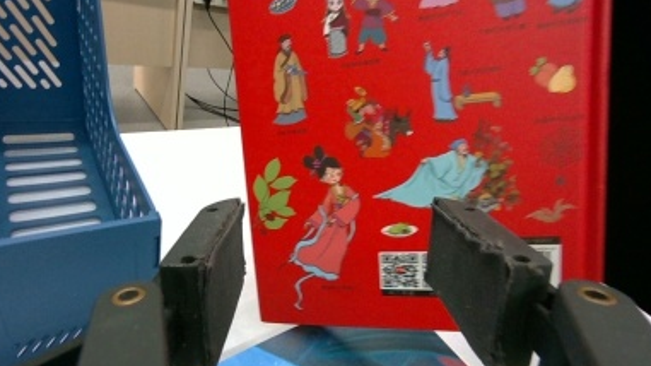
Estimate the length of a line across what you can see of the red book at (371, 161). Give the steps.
Actual size ≈ 17.1 cm
Edges: (245, 161), (590, 161)
Size in pixels = 590 − 245 = 345 px
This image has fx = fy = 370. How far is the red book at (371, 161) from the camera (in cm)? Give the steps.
Distance from the camera = focal length × actual size / size in pixels = 370 × 17.1 / 345 = 18.3 cm
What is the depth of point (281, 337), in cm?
21.9
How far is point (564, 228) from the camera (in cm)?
17.6
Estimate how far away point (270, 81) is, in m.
0.20
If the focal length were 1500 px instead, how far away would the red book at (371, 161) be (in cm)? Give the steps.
Distance from the camera = focal length × actual size / size in pixels = 1500 × 17.1 / 345 = 74.3 cm
